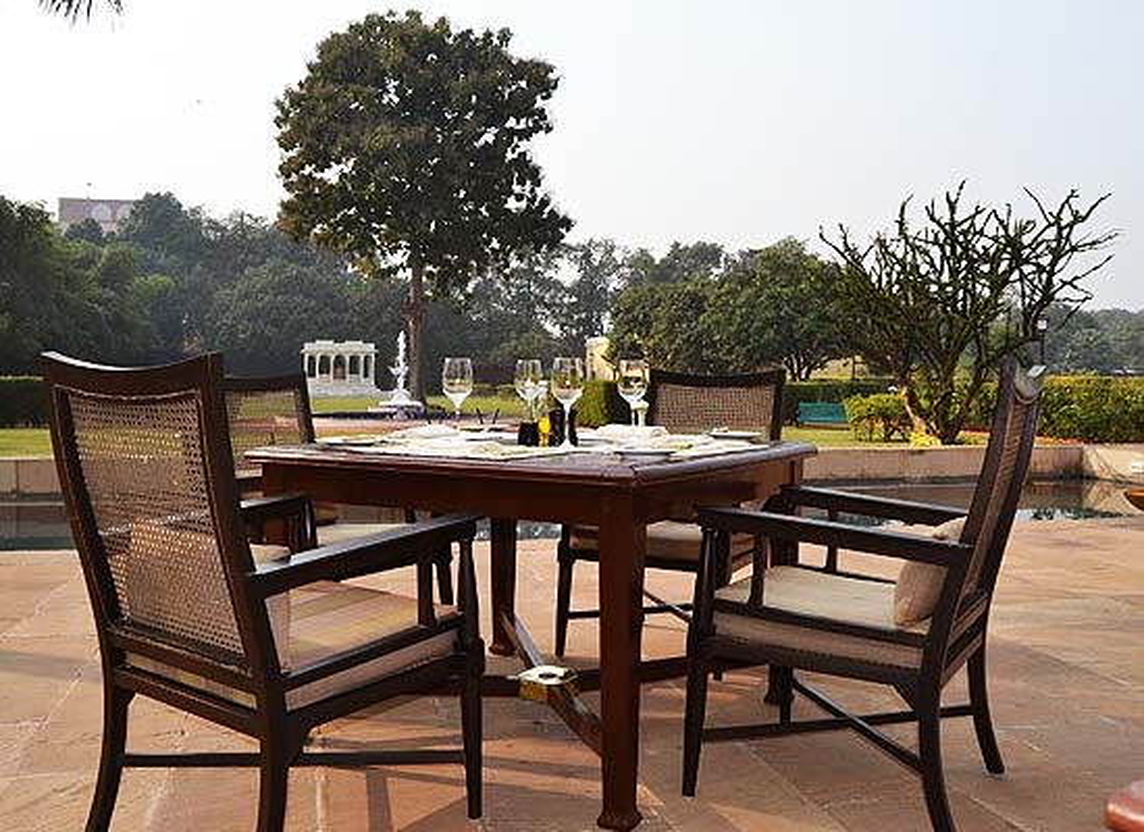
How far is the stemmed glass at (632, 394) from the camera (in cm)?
270.3
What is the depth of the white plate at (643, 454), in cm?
233.0
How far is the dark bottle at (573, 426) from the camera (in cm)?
264.0
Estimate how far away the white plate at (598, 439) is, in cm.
272.4
